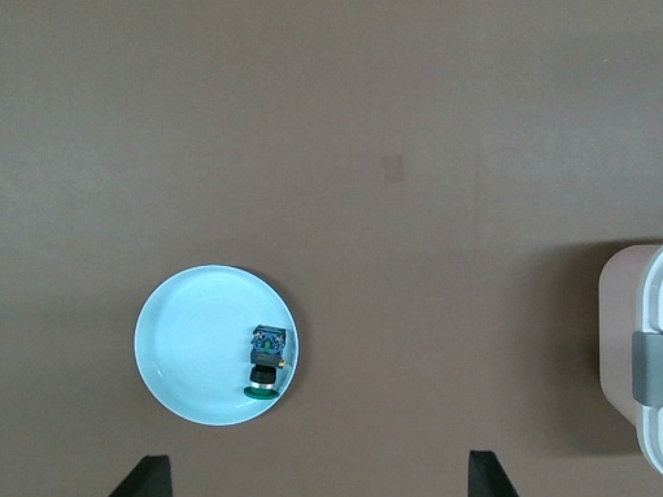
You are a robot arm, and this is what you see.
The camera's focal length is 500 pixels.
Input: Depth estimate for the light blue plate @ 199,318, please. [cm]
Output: Looks like 57.7 cm.
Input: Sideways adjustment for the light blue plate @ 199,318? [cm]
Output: Close to 16.9 cm left.
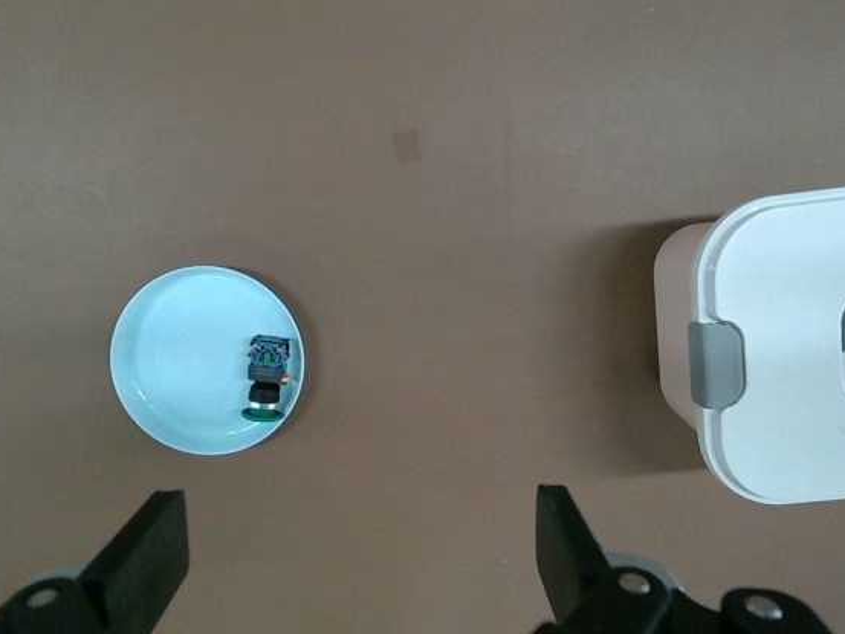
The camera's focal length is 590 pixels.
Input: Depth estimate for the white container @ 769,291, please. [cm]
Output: Looks like 42.7 cm.
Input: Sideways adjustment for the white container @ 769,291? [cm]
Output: Close to 27.7 cm right.
